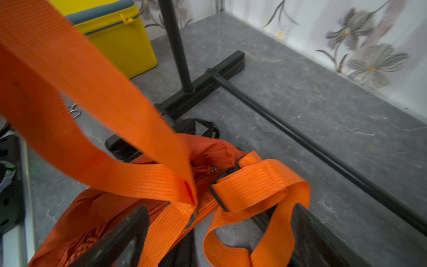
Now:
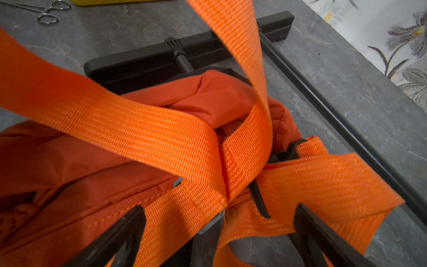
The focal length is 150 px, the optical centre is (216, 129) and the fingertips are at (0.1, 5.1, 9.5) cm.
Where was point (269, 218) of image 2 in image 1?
[228, 212]
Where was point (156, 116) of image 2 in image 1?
[143, 170]
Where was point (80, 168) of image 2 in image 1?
[115, 209]
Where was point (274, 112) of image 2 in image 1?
[217, 146]
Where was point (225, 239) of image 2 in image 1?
[209, 230]
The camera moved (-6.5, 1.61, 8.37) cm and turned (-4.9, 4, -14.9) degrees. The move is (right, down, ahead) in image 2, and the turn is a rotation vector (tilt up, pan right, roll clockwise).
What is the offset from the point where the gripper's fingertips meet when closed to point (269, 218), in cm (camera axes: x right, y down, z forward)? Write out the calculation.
Same point in image 1: (228, 212)
Lens distortion: small
Without the rotation = (228, 212) rotated by (4.9, -4, 14.9) degrees = (198, 195)
Shift in x = 198 - 269 = -71 px
Pixels from centre = 198 - 216 = -18 px
Depth = (focal length * move right - pixels from centre * move ahead) / shift = (150 * (-6.5) - (-18) * 8.37) / (-71) = (-975 - (-150.66)) / (-71) = -824.34 / (-71) = 11.6 cm
Right of the camera ~ 4.1 cm
Down from the camera ~ 6.4 cm
From the fingertips = (right, down, depth) - fingertips = (4.1, 6.4, 11.6) - (0.1, 5.1, 9.5) = (4.0, 1.3, 2.1) cm
Between the fingers? no
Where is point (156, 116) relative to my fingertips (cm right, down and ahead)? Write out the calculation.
Same point in image 1: (143, 170)
Lens distortion: small, but non-square pixels can throw off triangulation
Depth ~ 10.1 cm
Right of the camera = (x - centre x) * depth / focal length = (156 - 216) * 10.1 / 150 = -4.0 cm
Down from the camera = (y - centre y) * depth / focal length = (116 - 129) * 10.1 / 150 = -0.9 cm
From the fingertips = (right, down, depth) - fingertips = (-4.0, -0.9, 10.1) - (0.1, 5.1, 9.5) = (-4.1, -6.0, 0.6) cm
Between the fingers? no
